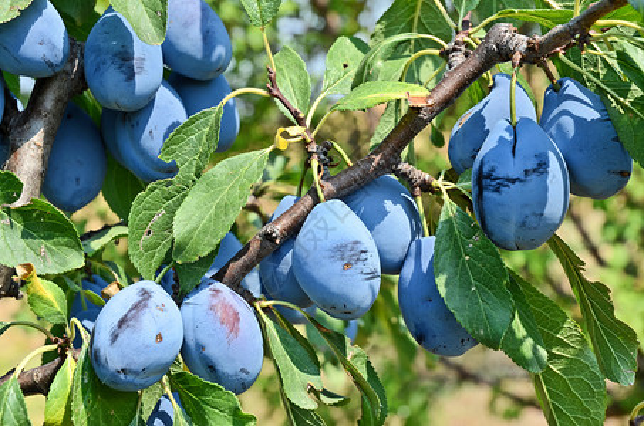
Would the plum at (519, 186) make it through a 3 in-wide passage?
Options: No | Yes
Yes
Compare the depth of the plum at (519, 186) and the green leaf at (600, 320). Which is farther?
Options: the green leaf | the plum
the green leaf
Estimate the physical length of the green leaf at (600, 320) from the picture.
Options: 5.4 in | 0.7 in | 2.7 in | 1.4 in
2.7 in
How big is the fruit stem at (513, 97) along its longest side in inches?
0.9 in
The fruit stem at (513, 97) is how far from the camera?
Options: 24.8 in | 17.5 in
17.5 in
